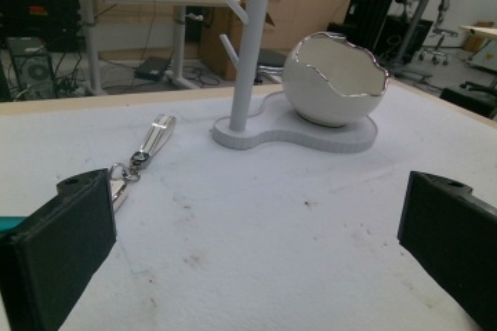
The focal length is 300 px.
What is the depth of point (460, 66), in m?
4.14
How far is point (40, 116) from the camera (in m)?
0.35
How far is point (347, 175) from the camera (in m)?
0.34
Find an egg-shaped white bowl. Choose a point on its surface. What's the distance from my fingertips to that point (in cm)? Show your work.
Where the fingertips would meet: pixel (252, 185), depth ≈ 11.4 cm
Egg-shaped white bowl: pixel (330, 95), depth ≈ 35.4 cm
Ahead = object depth - fingertip depth = 35.4 - 11.4 = 24.0 cm
Right of the fingertips ≈ 11.3 cm
Down from the fingertips ≈ -9.0 cm
Straight-line distance = √(ahead² + right² + down²) = √(24.0² + 11.3² + (-9.0)²) = 28.0 cm
